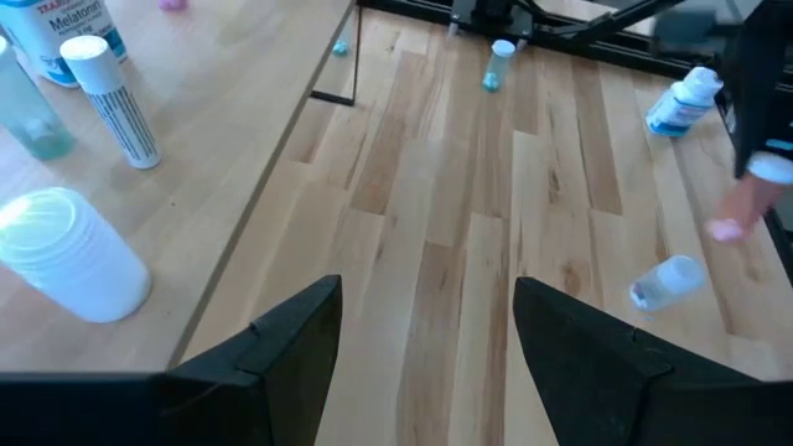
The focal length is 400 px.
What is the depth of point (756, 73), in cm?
26.5
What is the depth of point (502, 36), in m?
0.606
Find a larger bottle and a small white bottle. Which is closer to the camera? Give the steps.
Larger bottle: pixel (42, 22), depth ≈ 22.3 cm
Small white bottle: pixel (687, 100), depth ≈ 49.7 cm
Depths: 22.3 < 49.7
Answer: larger bottle
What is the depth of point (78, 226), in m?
0.144
